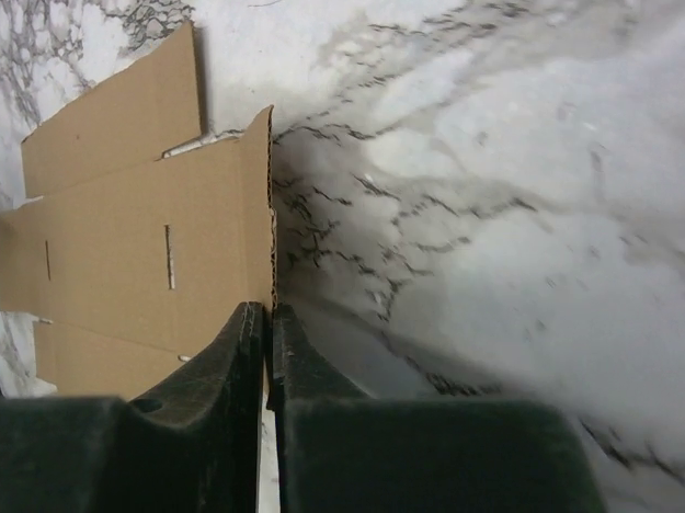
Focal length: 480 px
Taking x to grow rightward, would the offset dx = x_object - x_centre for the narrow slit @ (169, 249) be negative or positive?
negative
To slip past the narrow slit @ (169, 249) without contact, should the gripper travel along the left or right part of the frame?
right
